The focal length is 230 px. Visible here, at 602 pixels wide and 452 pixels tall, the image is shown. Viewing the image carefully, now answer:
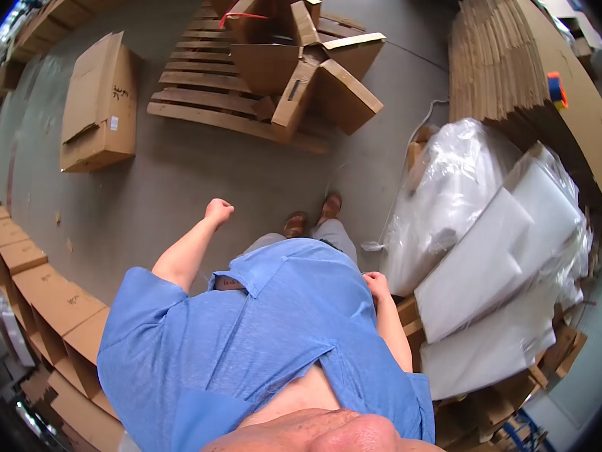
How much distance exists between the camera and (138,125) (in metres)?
1.247

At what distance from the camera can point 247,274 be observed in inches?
11.08

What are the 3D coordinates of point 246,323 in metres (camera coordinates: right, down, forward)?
(-0.057, 0.103, 0.226)

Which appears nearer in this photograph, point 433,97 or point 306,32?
point 306,32

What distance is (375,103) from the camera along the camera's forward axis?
782 mm

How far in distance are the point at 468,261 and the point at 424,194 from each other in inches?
14.55

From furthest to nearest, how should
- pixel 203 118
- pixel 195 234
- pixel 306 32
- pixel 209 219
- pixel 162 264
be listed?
pixel 203 118
pixel 306 32
pixel 209 219
pixel 195 234
pixel 162 264

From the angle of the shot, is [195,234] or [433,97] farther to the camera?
[433,97]

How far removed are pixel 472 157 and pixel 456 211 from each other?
27.6cm

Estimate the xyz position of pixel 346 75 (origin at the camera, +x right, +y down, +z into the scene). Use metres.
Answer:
(0.182, -0.589, 0.760)

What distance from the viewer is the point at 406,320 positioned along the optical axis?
1.026m

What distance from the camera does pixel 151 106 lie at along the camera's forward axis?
117.3 cm

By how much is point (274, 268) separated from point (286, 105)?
27.08 inches

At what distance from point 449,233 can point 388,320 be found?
1.936 feet

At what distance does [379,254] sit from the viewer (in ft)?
4.904

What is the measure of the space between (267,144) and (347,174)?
52.8 centimetres

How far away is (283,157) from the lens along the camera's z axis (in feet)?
4.326

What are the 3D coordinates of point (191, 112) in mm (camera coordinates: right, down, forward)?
(-663, -684, 1163)

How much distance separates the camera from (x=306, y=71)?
74.4 cm

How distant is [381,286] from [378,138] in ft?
3.344

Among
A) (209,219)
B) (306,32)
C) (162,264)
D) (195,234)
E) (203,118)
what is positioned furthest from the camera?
(203,118)

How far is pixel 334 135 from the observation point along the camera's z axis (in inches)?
51.72

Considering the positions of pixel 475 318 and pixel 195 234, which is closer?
pixel 195 234
